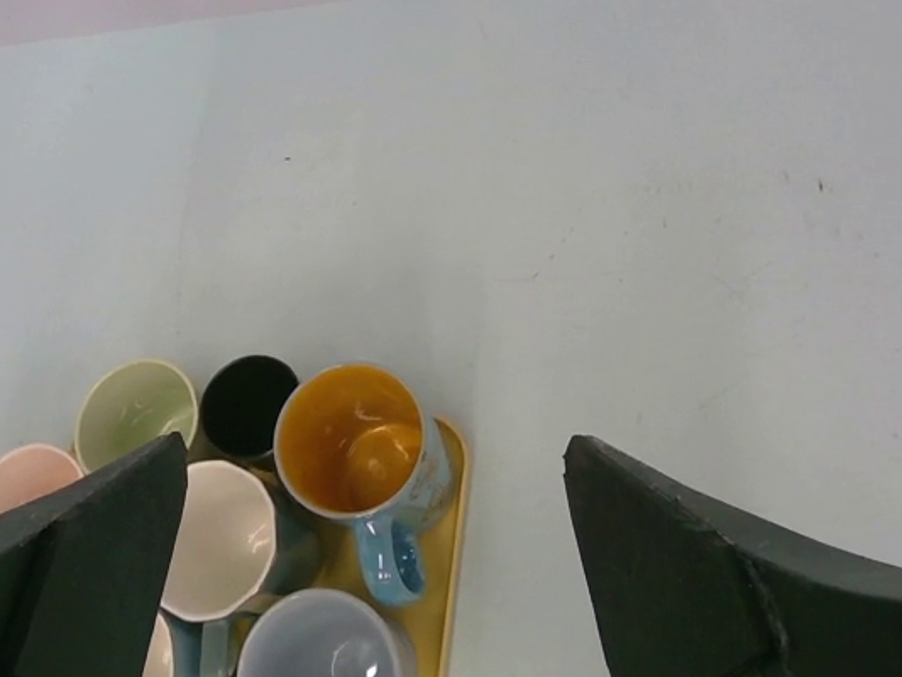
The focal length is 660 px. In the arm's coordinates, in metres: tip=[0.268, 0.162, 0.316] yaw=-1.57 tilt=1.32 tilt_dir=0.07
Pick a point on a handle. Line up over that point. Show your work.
Handle: at (390, 550)
Where the gripper would land: (505, 591)
Error right in the image ≈ -0.049 m
Error up in the image ≈ 0.012 m
Image right, in the arm's axes = (cos(yaw), sin(yaw)) = (cos(-1.57), sin(-1.57)) = (0.001, -1.000)
Image up, in the arm's axes = (-sin(yaw), cos(yaw)) = (1.000, 0.001)
Move = error right × image right + error up × image up = -0.049 × (0.001, -1.000) + 0.012 × (1.000, 0.001) = (0.012, 0.049) m
Target = tip + move = (0.268, 0.162) + (0.012, 0.049) = (0.280, 0.211) m
Length of the move = √(0.012² + 0.049²) = 0.050 m
Lined up before the move (within 0.02 m)? 0.050 ≥ 0.02, so no
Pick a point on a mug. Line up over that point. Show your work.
Mug: at (329, 669)
Where the gripper would land: (505, 591)
Error right in the image ≈ -0.096 m
Error up in the image ≈ -0.044 m
Image right, in the arm's axes = (cos(yaw), sin(yaw)) = (cos(-1.57), sin(-1.57)) = (0.001, -1.000)
Image up, in the arm's axes = (-sin(yaw), cos(yaw)) = (1.000, 0.001)
Move = error right × image right + error up × image up = -0.096 × (0.001, -1.000) + (-0.044) × (1.000, 0.001) = (-0.044, 0.096) m
Target = tip + move = (0.268, 0.162) + (-0.044, 0.096) = (0.224, 0.258) m
Length of the move = √((-0.044)² + 0.096²) = 0.106 m
Lined up before the move (within 0.02 m)? 0.106 ≥ 0.02, so no
